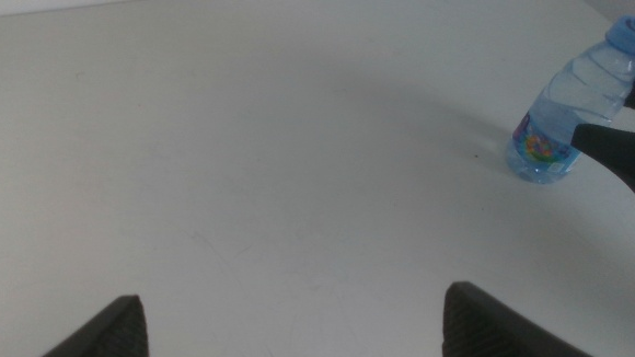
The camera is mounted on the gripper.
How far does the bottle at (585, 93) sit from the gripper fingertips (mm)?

393mm

